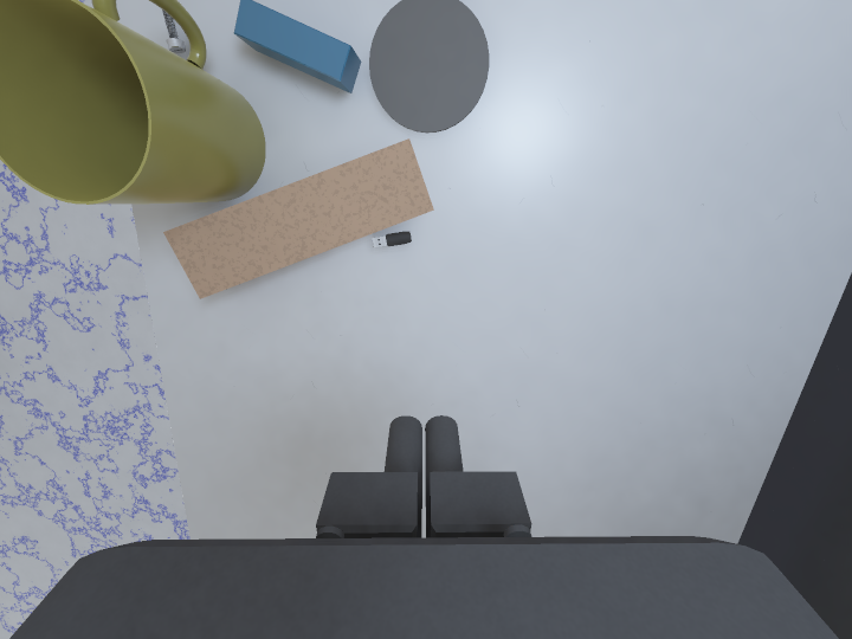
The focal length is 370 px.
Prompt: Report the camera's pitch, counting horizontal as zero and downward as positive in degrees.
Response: 72 deg

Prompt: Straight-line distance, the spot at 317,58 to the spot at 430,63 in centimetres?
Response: 8.0 cm

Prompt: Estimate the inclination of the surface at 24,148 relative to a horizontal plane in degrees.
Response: 90 deg

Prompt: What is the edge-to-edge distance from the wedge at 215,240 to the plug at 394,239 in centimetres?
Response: 0.3 cm

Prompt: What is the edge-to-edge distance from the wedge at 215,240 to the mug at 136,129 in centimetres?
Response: 0.8 cm

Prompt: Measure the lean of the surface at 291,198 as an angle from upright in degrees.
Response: 80 deg

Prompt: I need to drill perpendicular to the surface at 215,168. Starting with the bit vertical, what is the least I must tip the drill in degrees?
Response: 89 deg

